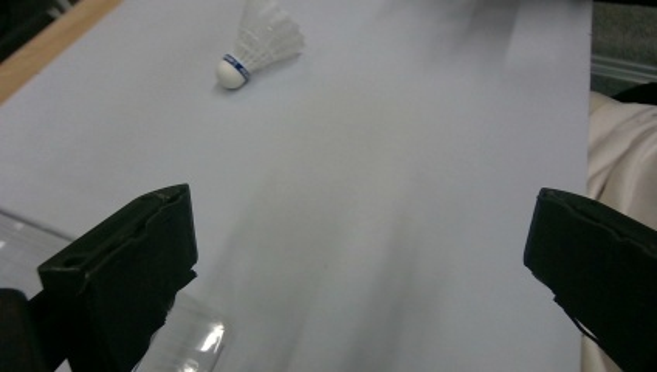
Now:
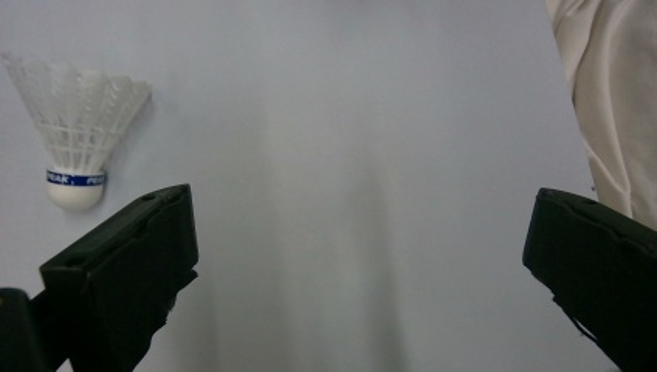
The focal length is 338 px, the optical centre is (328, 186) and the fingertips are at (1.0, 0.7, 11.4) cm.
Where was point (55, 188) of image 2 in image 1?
[223, 63]
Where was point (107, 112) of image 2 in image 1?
[276, 38]
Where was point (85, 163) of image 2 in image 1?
[248, 59]
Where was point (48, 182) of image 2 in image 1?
[222, 59]
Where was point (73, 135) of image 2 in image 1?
[252, 39]
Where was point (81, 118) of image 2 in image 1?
[263, 32]
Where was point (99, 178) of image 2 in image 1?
[246, 74]
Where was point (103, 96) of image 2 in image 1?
[280, 27]
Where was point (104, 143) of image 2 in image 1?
[263, 55]
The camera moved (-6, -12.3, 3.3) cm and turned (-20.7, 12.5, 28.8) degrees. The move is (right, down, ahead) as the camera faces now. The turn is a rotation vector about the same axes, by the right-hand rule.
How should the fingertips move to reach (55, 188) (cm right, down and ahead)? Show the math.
In image 1: (223, 63)
Lens distortion: small
With the camera's turn undone = (223, 63) rotated by (20.7, -12.5, -28.8) degrees = (1, -8)
Shift in y = -8 - 188 = -196 px
Pixels from centre = -8 - 186 = -194 px
Depth = (focal length * move down - pixels from centre * move ahead) / shift = (338 * (-12.3) - (-194) * 3.3) / (-196) = (-4157.4 - (-640.2)) / (-196) = -3517.2 / (-196) = 17.9 cm
Right of the camera ~ -14.7 cm
Down from the camera ~ 0.1 cm
Offset = (right, down, depth) - fingertips = (-14.7, 0.1, 17.9) - (1.0, 0.7, 11.4) = (-15.7, -0.6, 6.5) cm
Would the fingertips close on that exact spot? no
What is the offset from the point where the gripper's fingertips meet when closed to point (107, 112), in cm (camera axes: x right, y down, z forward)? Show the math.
In image 1: (276, 38)
Lens distortion: small
With the camera's turn undone = (276, 38) rotated by (20.7, -12.5, -28.8) degrees = (44, -76)
Shift in y = -76 - 112 = -188 px
Pixels from centre = -76 - 186 = -262 px
Depth = (focal length * move down - pixels from centre * move ahead) / shift = (338 * (-12.3) - (-262) * 3.3) / (-188) = (-4157.4 - (-864.6)) / (-188) = -3292.8 / (-188) = 17.5 cm
Right of the camera ~ -11.6 cm
Down from the camera ~ -3.9 cm
Offset = (right, down, depth) - fingertips = (-11.6, -3.9, 17.5) - (1.0, 0.7, 11.4) = (-12.6, -4.6, 6.1) cm
Would the fingertips close on that exact spot? no
